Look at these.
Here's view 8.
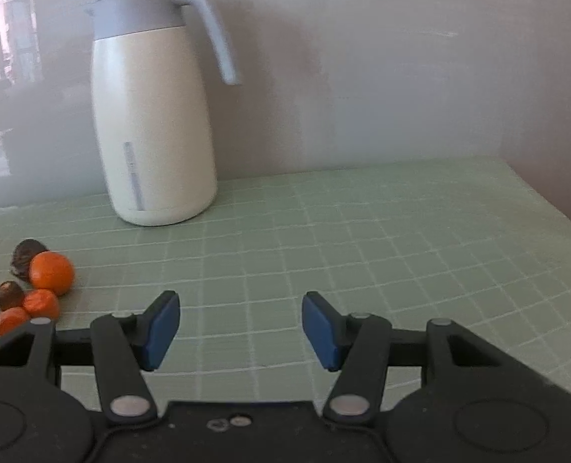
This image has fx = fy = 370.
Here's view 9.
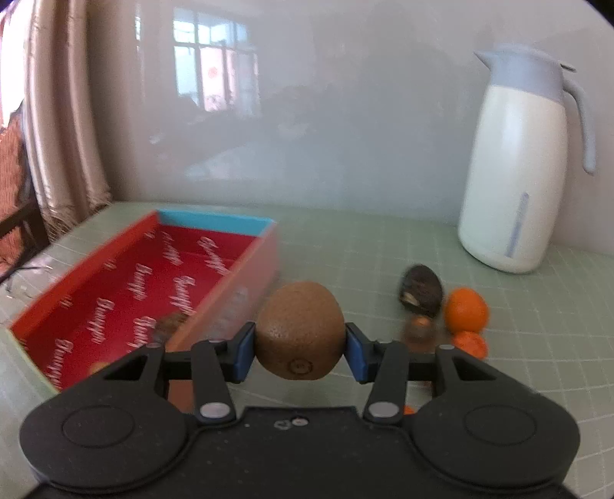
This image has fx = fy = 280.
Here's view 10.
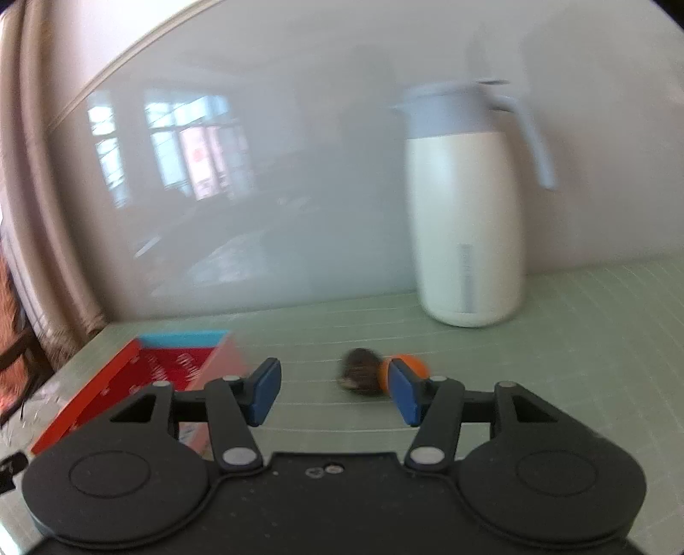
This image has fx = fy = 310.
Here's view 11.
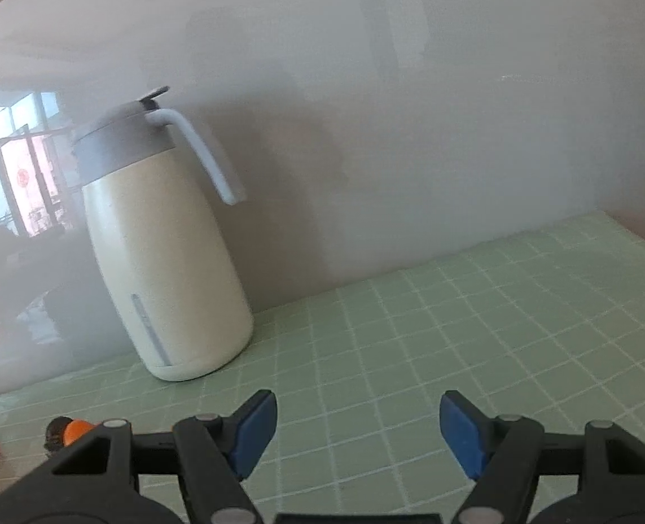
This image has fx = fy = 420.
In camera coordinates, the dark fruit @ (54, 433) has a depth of 0.320 m.
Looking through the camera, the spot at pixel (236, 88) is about 0.449 m away.
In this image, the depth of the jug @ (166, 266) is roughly 0.368 m.
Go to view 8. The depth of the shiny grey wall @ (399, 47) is 0.471 m.
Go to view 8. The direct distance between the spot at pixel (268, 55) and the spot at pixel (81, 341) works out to 0.459 m.
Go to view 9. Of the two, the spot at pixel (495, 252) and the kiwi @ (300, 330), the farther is the spot at pixel (495, 252).
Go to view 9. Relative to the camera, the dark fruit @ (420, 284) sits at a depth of 0.243 m.
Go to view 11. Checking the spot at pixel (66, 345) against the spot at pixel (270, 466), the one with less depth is the spot at pixel (270, 466).
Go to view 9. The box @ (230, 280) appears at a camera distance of 0.214 m.
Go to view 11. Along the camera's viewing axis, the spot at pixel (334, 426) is 0.289 m out.
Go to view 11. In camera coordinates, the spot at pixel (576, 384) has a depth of 0.244 m.
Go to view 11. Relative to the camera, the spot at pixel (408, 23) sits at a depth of 0.432 m.
